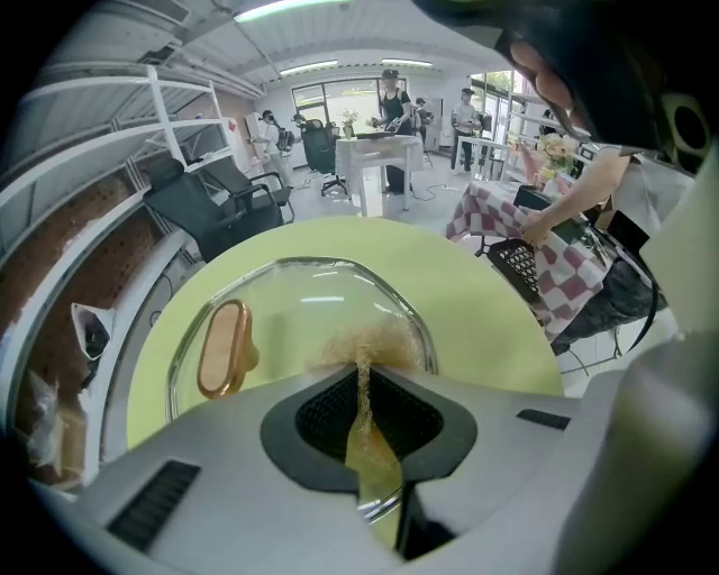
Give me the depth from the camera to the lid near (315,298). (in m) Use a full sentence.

Seen from the camera, the lid near (315,298) lies at a depth of 0.198 m.

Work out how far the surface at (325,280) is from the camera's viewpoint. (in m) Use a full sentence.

The surface at (325,280) appears at a camera distance of 0.214 m.

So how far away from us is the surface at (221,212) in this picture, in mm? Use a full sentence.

Relative to the camera, the surface at (221,212) sits at a depth of 1041 mm.

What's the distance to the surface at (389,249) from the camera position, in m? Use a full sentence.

The distance between the lens and the surface at (389,249) is 0.244 m.

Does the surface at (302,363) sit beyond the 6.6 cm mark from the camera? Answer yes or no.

Yes

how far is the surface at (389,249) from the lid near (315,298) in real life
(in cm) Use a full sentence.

As the crow flies, the lid near (315,298) to the surface at (389,249) is 12.6 cm.

